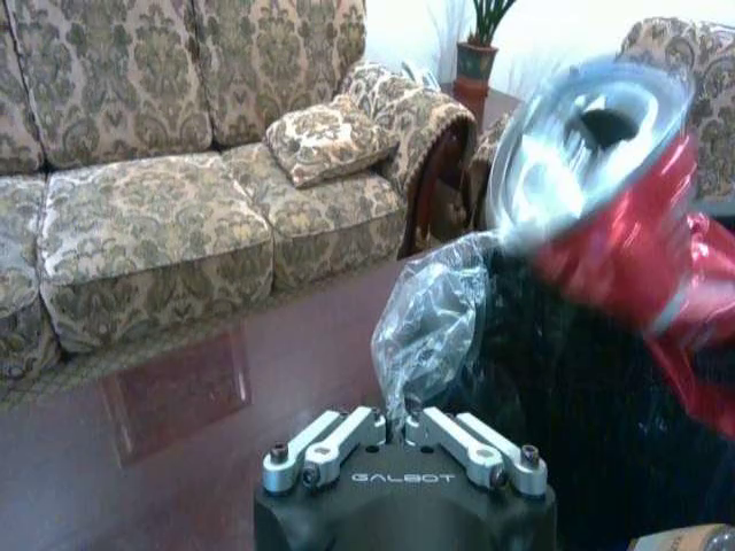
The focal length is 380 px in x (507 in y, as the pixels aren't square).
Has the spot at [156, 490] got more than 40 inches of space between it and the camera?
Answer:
Nope
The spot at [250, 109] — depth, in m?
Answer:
Around 1.507 meters
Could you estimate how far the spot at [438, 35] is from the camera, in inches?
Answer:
Around 93.7 inches
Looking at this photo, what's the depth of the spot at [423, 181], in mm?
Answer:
Around 1414 millimeters
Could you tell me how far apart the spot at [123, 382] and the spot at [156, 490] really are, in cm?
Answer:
Around 18.9 centimeters
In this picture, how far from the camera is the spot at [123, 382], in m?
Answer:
Around 0.620 meters
